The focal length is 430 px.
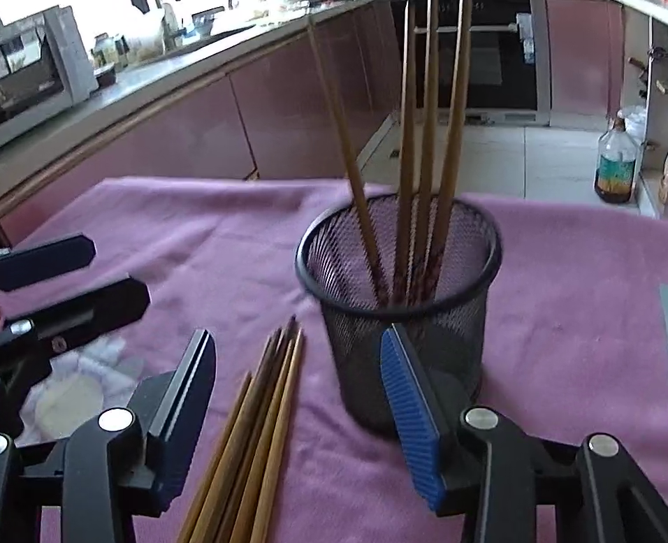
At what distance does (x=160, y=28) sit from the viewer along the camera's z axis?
51.15 inches

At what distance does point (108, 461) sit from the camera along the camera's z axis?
0.06 m

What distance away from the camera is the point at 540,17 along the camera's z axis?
165.3 cm

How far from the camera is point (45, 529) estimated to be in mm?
175

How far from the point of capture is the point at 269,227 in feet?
1.26

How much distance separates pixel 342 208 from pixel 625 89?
198.3 centimetres

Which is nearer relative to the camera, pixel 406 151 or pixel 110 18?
pixel 406 151

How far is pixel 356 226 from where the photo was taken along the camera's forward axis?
21.2 cm

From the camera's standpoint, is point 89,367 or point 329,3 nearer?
point 89,367

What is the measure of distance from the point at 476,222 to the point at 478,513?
14.8 cm

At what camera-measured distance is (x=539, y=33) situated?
171.2 centimetres

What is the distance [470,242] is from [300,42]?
55.42 inches

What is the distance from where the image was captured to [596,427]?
0.18 m

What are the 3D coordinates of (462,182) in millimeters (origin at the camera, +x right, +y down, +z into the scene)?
(561, -375, 1770)

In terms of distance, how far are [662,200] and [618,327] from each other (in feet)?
4.49

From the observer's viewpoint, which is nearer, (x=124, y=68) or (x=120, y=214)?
(x=120, y=214)

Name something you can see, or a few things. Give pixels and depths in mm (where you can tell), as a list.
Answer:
- black mesh cup [402, 302]
- pink cloth [608, 323]: 228 mm

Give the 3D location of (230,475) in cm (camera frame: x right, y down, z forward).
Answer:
(-5.1, 10.7, 20.1)
